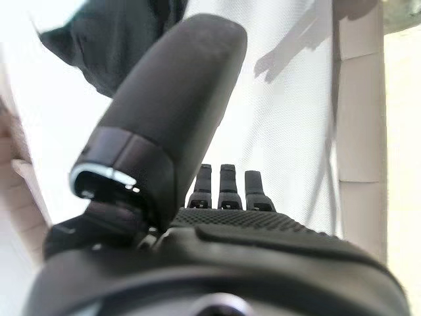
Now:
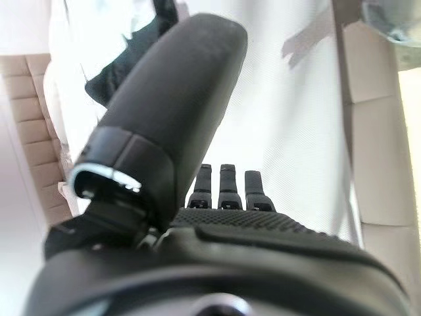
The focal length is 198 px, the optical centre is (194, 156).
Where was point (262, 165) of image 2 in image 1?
[248, 126]
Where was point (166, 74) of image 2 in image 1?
on the gripper
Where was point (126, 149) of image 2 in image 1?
on the gripper
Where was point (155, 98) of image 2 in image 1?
on the gripper
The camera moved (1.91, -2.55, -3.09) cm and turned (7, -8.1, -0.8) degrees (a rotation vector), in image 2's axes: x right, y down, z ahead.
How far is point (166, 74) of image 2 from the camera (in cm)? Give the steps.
In image 1: it moves with the camera, so can't triangulate
Estimated depth ≈ 6.2 cm
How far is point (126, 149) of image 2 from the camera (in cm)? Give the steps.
In image 1: it moves with the camera, so can't triangulate
Estimated depth ≈ 5.0 cm
